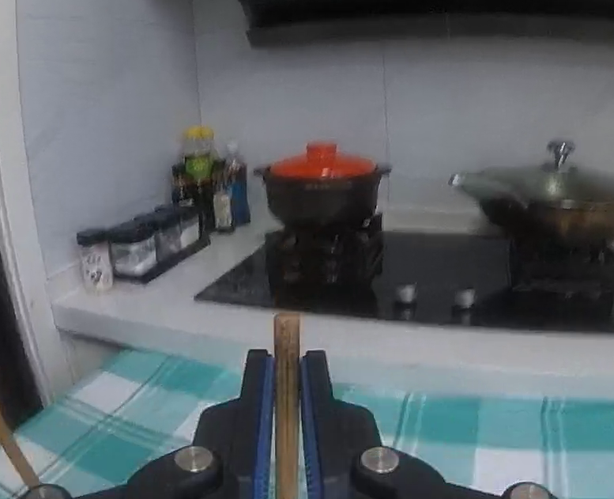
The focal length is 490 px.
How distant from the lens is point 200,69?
1.169 metres

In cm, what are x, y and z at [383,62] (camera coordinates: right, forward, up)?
(17.5, 102.2, 41.7)

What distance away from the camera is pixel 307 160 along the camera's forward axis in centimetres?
85.0

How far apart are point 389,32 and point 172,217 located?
608mm

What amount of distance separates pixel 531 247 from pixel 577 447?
1.184 ft

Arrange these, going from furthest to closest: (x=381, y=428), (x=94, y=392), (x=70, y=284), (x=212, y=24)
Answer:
(x=212, y=24), (x=70, y=284), (x=94, y=392), (x=381, y=428)

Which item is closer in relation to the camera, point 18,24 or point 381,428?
point 381,428

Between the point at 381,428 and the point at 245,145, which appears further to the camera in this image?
the point at 245,145

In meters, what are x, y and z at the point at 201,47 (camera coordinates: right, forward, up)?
(-0.268, 1.148, 0.518)

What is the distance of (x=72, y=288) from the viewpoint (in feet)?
2.679

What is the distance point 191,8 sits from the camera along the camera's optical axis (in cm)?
110.8

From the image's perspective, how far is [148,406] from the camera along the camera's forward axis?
58.6 cm

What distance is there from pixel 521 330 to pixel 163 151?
0.837m

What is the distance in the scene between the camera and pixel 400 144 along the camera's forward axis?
1.074m

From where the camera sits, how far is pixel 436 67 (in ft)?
3.243

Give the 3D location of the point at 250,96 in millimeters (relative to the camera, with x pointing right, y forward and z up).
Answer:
(-136, 1149, 375)

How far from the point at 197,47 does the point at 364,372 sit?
36.98 inches

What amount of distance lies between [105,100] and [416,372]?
0.749 metres

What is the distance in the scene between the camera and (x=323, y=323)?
68.1cm

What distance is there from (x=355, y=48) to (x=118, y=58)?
1.715ft

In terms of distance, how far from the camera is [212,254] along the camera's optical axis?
1000mm

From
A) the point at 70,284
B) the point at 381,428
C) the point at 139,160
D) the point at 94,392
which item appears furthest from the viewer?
the point at 139,160

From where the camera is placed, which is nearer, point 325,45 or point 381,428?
point 381,428
